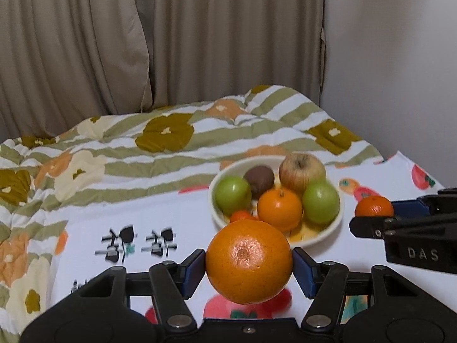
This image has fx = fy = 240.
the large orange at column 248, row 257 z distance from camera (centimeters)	13.1
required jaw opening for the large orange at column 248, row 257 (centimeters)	5.3
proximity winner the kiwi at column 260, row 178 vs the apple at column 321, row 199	apple
